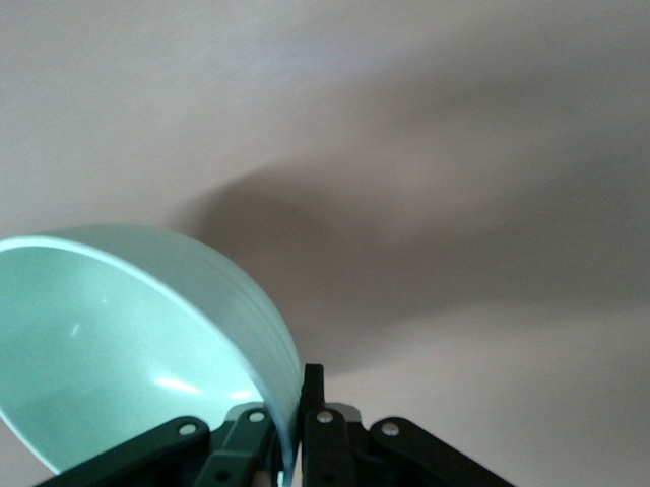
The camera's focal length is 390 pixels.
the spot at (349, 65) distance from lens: 18 cm
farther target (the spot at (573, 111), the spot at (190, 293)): the spot at (573, 111)
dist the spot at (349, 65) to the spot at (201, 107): 7 cm
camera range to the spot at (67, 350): 16 cm
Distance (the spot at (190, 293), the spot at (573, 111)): 18 cm
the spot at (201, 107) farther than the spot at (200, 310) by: 9 cm
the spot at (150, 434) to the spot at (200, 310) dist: 4 cm
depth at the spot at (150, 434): 11 cm
